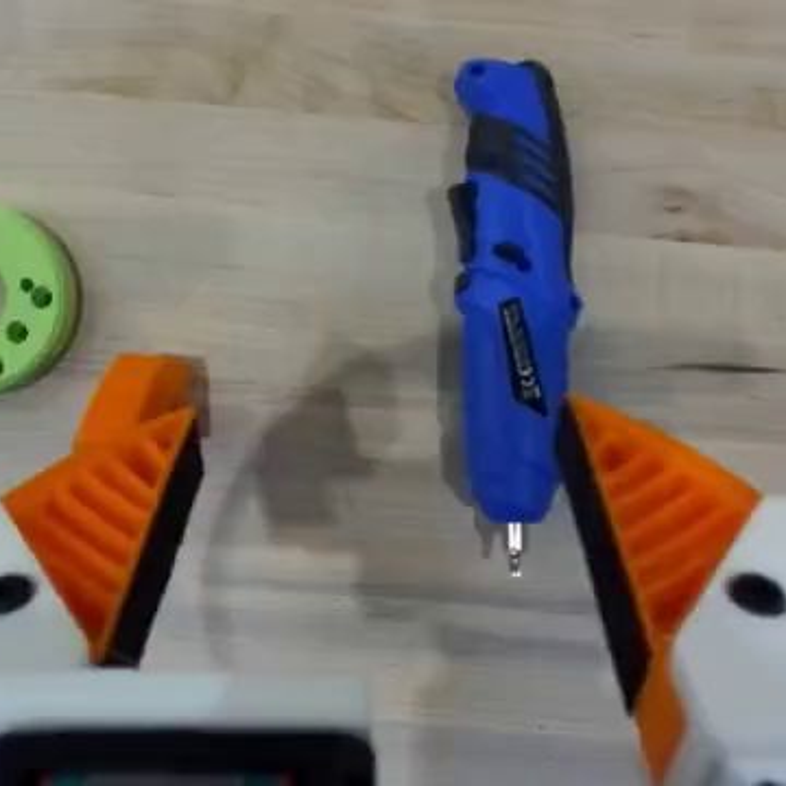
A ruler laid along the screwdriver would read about 20 cm.
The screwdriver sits 34 cm from the camera.
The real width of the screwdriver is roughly 5 cm.
